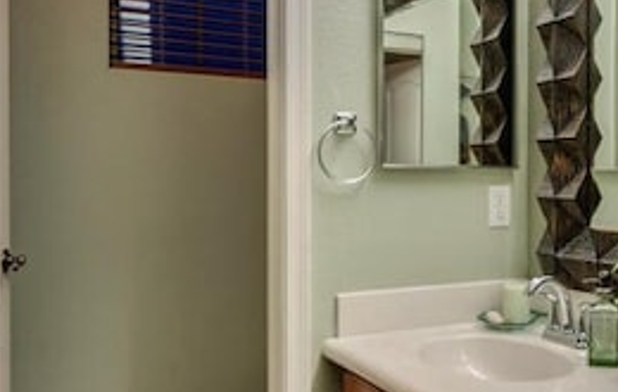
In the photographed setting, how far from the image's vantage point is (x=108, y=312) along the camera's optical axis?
2.58 metres

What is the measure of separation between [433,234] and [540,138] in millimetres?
381

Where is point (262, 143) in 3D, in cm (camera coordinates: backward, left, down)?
(-273, 15, -20)

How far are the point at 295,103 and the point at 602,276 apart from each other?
2.66 feet

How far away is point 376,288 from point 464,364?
28 centimetres

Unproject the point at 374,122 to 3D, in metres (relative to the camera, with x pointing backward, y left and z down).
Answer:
(-1.71, -0.16, -0.18)

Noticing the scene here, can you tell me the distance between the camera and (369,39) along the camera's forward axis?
170cm

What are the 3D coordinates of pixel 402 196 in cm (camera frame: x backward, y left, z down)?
(-176, -24, 0)

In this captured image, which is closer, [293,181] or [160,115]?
[293,181]

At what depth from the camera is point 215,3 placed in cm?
267

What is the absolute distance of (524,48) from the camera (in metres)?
1.85

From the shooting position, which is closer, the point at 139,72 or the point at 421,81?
the point at 421,81

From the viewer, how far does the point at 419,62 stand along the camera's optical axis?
1.75m

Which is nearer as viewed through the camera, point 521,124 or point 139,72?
point 521,124

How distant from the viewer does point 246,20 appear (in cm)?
271

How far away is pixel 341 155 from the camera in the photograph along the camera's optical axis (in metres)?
1.70

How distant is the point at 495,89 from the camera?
182 cm

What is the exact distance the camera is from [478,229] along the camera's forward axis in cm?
184

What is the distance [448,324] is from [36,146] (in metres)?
1.45

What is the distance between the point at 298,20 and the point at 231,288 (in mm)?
1323

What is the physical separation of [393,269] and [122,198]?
1158 mm
